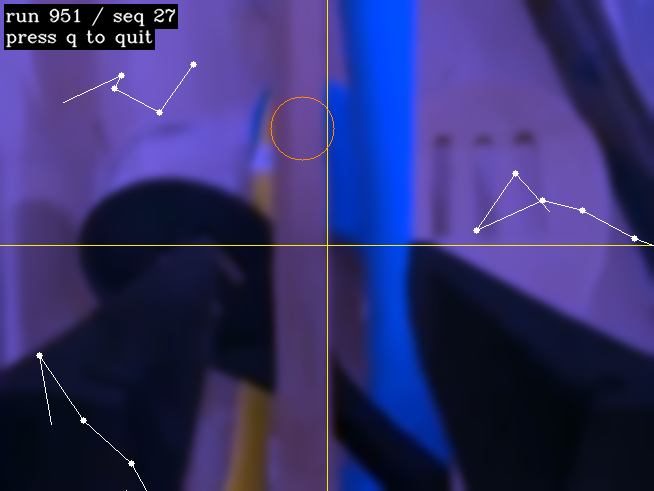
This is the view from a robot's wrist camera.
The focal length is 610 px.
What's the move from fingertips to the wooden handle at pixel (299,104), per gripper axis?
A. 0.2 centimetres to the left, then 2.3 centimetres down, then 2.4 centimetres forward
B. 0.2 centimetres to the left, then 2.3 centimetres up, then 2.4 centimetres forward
B
